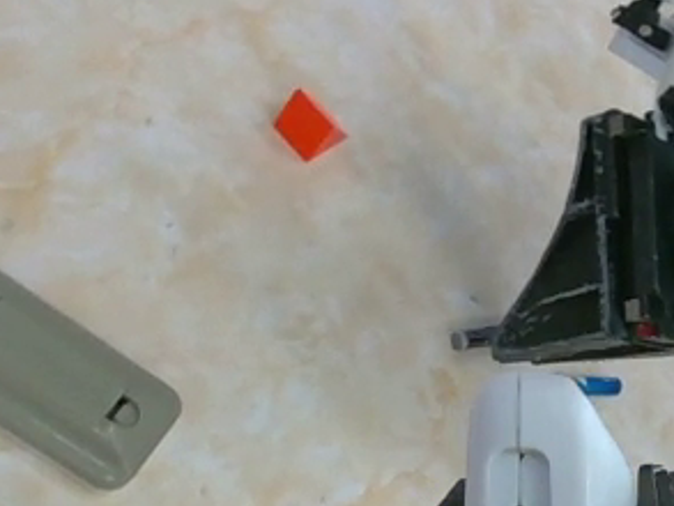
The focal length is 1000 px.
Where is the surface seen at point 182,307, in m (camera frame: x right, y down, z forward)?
(-0.064, 0.025, 0.463)

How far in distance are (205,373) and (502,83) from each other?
283 millimetres

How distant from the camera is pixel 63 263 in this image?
45.1cm

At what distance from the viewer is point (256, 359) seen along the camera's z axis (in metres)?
0.465

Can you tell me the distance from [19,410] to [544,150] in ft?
1.142

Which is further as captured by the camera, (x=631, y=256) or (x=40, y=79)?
(x=40, y=79)

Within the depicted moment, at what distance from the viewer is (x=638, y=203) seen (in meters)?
0.405

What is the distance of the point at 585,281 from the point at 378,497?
136 millimetres

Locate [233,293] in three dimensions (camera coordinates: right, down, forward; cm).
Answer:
(-4.4, 1.9, 47.7)

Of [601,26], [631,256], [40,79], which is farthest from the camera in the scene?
[601,26]

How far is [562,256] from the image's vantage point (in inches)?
17.51

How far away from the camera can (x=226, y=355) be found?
1.510ft

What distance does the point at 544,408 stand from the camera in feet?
0.381

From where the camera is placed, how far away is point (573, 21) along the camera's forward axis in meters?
0.689

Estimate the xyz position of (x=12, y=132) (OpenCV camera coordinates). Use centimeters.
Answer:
(-13.3, -4.9, 47.3)

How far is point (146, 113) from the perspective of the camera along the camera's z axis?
506 mm

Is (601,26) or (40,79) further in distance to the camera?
(601,26)

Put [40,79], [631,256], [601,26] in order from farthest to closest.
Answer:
[601,26] > [40,79] > [631,256]

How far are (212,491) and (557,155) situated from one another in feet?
1.027

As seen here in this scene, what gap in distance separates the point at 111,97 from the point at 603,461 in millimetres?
421

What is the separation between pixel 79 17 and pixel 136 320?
15.6 centimetres

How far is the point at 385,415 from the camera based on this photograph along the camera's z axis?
0.476 metres
